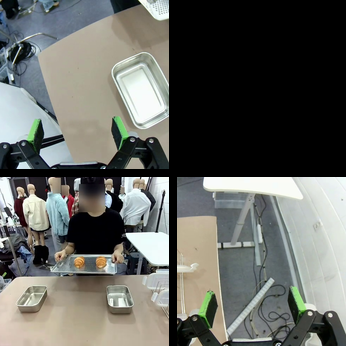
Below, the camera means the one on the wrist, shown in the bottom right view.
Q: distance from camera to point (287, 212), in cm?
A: 148.6 centimetres
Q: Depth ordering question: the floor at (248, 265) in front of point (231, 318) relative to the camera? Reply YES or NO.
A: NO
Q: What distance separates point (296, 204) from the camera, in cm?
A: 128.8 centimetres
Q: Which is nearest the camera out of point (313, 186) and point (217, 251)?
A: point (217, 251)
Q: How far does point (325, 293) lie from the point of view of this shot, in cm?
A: 101.9 centimetres
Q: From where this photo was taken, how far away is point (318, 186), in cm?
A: 90.9 centimetres
